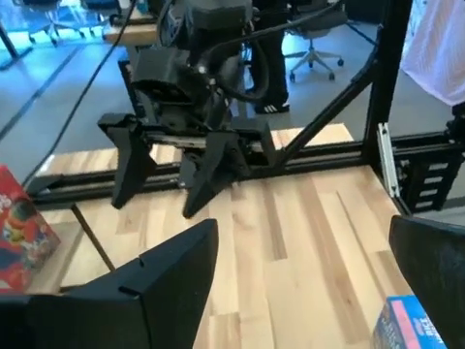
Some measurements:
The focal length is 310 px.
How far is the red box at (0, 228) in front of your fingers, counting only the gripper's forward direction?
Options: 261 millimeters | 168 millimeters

168 millimeters

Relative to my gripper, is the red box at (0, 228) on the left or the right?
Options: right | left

left

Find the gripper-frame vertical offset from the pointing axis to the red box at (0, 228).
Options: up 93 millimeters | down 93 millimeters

down 93 millimeters

